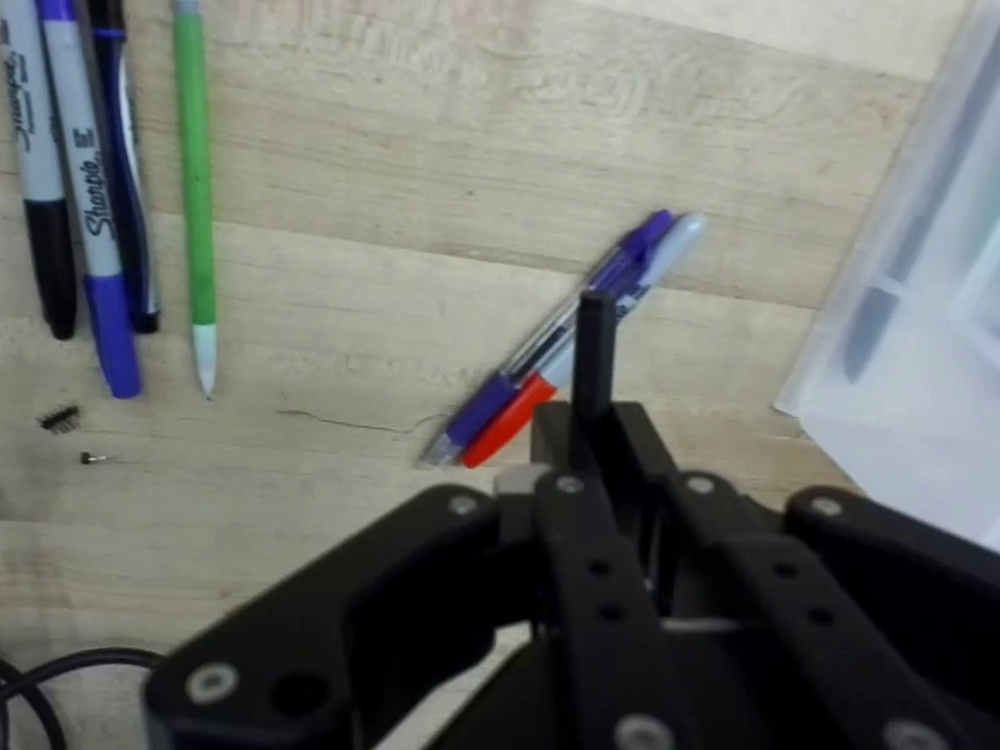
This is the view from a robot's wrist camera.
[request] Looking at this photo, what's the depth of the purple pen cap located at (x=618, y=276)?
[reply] 292 millimeters
